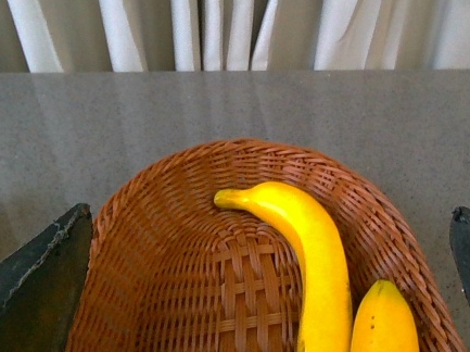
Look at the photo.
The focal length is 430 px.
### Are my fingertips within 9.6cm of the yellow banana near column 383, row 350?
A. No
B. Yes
A

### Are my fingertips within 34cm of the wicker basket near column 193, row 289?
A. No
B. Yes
B

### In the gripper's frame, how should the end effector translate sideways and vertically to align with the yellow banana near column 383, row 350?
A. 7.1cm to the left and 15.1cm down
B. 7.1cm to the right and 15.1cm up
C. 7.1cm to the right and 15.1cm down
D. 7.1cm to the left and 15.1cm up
C

